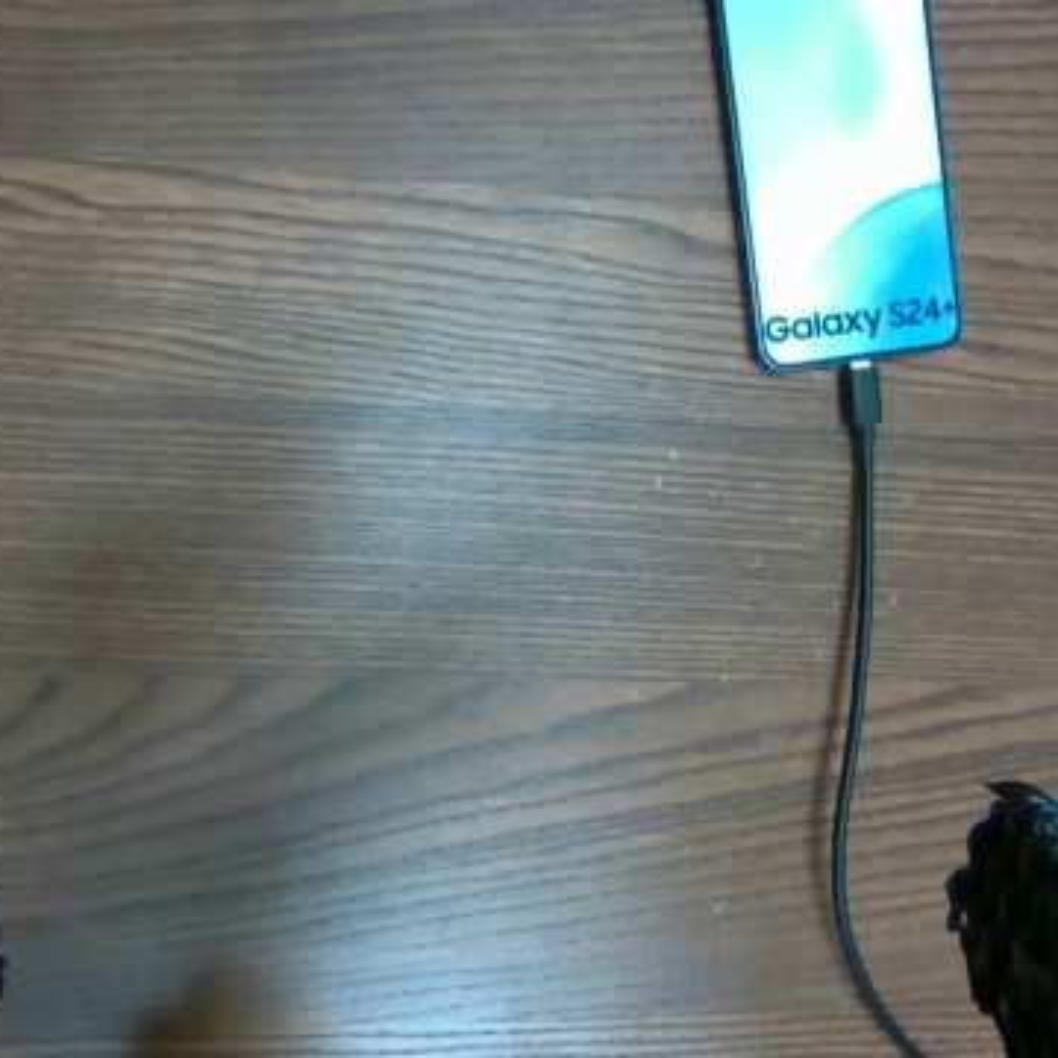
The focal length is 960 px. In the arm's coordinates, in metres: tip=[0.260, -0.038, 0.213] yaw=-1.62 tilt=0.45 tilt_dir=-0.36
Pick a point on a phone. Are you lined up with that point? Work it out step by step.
Phone: at (833, 86)
Spot straight below the gripper: (347, 613)
Offset right in the image ≈ 0.162 m
Offset up in the image ≈ 0.181 m
Image right, in the arm's axes = (cos(yaw), sin(yaw)) = (cos(-1.62), sin(-1.62)) = (-0.049, -0.999)
Image up, in the arm's axes = (-sin(yaw), cos(yaw)) = (0.999, -0.049)
Move = offset right × image right + offset up × image up = 0.162 × (-0.049, -0.999) + 0.181 × (0.999, -0.049) = (0.173, -0.171) m
Goal = tip + move = (0.260, -0.038) + (0.173, -0.171) = (0.433, -0.209) m
Length of the move = √(0.173² + (-0.171)²) = 0.243 m
Lined up (within 0.02 m)? 0.243 ≥ 0.02, so no
